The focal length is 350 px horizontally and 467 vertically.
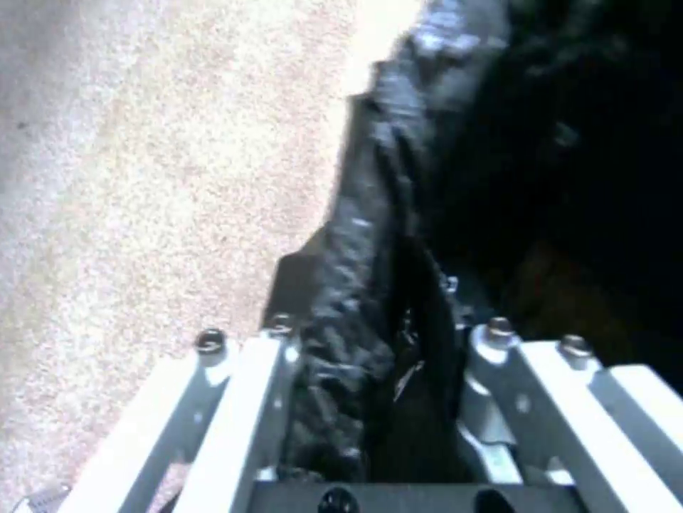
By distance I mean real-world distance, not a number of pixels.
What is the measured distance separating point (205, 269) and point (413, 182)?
0.31 meters

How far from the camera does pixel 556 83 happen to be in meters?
0.17

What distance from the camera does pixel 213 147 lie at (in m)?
0.41

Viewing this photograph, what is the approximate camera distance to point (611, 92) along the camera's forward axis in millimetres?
172

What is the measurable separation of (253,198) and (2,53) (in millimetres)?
332

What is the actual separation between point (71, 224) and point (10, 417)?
14.5cm

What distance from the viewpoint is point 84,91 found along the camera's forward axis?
0.41 m

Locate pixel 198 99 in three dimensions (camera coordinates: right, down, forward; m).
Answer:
(-0.179, -0.145, 0.428)

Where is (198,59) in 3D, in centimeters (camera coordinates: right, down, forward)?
(-18.6, -19.0, 44.7)

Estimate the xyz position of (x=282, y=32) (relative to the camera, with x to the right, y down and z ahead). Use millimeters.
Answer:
(-84, -232, 480)

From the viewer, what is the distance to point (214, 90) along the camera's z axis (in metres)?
0.43

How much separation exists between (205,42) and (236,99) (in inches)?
3.27

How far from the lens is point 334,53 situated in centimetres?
48.2

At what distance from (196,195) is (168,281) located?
0.08 m

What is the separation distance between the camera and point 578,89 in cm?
17.0

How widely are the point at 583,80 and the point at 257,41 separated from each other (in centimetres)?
41.0

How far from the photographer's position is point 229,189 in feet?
1.31

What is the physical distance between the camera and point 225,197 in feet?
1.30
